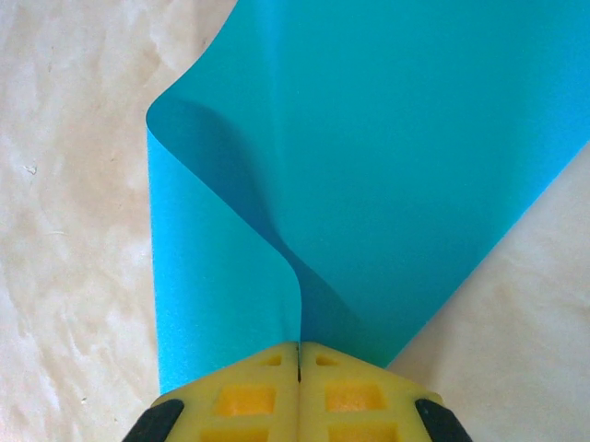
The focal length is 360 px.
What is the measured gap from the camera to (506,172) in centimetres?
7.6

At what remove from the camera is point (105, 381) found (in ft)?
0.413

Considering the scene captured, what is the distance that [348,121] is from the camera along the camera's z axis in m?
0.090

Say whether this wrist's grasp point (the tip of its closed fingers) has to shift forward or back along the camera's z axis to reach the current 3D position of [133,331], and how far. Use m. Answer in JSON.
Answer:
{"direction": "forward", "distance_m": 0.028}

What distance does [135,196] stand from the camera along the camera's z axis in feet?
0.406

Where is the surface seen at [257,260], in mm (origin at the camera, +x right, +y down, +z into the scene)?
(-10, 10, 98)

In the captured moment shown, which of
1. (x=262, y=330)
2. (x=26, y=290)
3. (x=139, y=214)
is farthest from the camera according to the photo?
(x=26, y=290)

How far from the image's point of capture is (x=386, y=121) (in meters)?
0.086

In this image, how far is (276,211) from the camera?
0.097m

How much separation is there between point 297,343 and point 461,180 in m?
0.054

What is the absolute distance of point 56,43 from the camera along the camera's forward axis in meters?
0.146

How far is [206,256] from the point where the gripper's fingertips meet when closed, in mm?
39

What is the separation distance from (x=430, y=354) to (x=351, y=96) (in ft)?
0.211

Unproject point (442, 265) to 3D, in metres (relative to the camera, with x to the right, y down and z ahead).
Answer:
(0.033, 0.009, 0.081)

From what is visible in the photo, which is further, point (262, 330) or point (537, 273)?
point (262, 330)

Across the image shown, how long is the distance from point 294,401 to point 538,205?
63 millimetres

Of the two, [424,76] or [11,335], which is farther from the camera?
[11,335]

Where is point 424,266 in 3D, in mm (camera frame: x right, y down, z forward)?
(29, 9, 82)

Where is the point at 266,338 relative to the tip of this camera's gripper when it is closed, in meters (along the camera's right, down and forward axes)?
(-0.008, -0.005, 0.004)

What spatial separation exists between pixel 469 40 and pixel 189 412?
93 mm

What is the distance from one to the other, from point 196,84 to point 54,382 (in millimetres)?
124

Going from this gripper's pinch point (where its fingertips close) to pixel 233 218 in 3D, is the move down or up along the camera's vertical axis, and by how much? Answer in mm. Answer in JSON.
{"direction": "up", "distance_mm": 37}

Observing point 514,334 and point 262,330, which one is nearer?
point 514,334

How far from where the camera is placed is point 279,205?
9.7 cm

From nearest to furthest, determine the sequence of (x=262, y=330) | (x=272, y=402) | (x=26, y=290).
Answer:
(x=272, y=402) < (x=262, y=330) < (x=26, y=290)

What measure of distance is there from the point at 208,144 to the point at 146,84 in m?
0.040

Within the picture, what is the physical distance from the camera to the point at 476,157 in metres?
0.078
